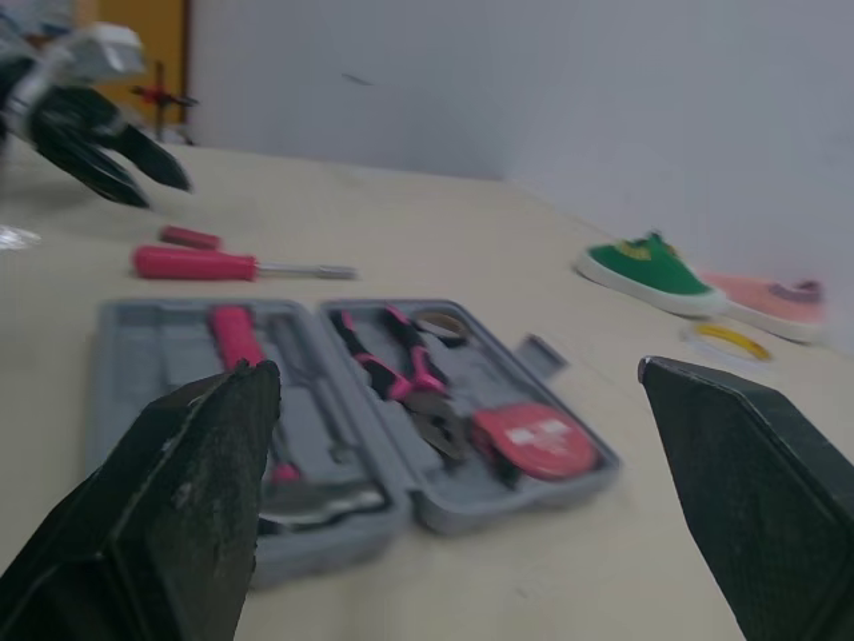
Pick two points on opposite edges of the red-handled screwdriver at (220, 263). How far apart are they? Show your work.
Physical size ~ 17.3 cm
Endpoints: (132, 261), (353, 268)
Size in pixels = sqrt((353 - 132)**2 + (268 - 261)**2) = 221 px
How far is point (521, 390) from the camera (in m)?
0.34
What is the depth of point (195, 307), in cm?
32.1
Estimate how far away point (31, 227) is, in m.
0.40
